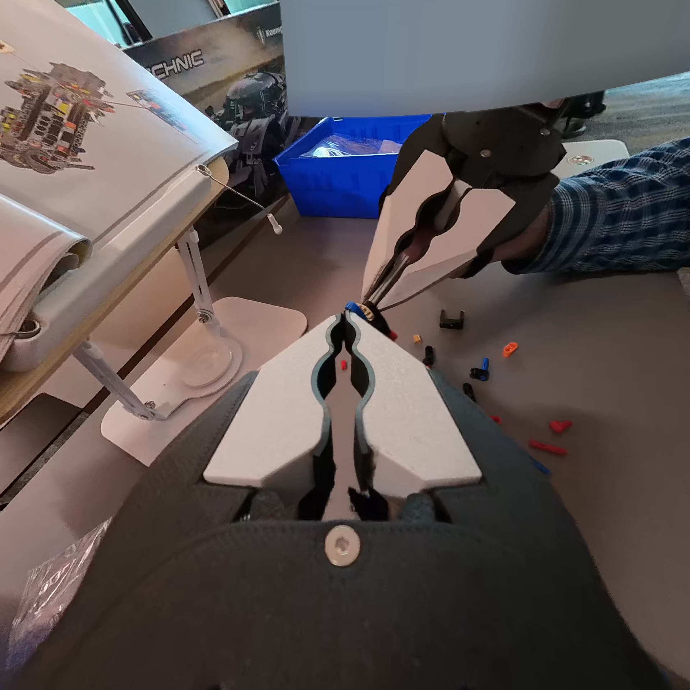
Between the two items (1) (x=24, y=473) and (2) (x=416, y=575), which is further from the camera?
(1) (x=24, y=473)

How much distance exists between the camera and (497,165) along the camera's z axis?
0.17m

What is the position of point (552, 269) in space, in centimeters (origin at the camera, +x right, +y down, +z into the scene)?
(21.1, -7.6, 29.3)

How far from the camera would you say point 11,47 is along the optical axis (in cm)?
21.7

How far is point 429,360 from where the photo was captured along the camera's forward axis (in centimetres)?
28.8

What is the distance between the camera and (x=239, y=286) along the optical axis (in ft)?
1.47

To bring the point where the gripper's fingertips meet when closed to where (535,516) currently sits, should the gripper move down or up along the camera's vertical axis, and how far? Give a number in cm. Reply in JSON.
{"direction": "down", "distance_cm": 4.9}

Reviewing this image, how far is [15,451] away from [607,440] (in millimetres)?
586

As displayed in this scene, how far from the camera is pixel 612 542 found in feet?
0.60

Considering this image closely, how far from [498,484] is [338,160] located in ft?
1.56

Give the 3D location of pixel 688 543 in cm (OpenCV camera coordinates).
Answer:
(20.9, 12.1, 17.6)

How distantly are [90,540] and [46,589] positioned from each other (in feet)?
0.12

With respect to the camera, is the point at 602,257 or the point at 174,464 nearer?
the point at 174,464

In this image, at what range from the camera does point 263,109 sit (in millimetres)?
521

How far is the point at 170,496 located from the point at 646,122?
10.351ft

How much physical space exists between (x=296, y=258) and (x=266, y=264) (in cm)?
5.1

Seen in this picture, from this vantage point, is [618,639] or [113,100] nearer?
[618,639]

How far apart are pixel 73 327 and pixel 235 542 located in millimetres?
191

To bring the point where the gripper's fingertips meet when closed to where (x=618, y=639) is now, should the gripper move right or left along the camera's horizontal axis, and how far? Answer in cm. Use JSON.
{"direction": "right", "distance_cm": 4.0}

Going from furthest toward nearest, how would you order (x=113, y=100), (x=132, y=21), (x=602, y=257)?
(x=132, y=21) > (x=602, y=257) > (x=113, y=100)

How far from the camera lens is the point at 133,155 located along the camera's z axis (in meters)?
0.23

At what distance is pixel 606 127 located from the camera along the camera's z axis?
1993 mm

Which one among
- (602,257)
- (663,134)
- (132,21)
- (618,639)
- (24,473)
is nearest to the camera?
(618,639)

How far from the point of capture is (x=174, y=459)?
67 mm

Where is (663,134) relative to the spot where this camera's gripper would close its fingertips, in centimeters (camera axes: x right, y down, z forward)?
(196.4, -128.1, 163.5)

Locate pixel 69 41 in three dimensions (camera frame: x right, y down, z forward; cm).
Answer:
(-24.3, -26.8, 25.6)

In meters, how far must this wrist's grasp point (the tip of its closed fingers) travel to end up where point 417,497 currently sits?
0.10
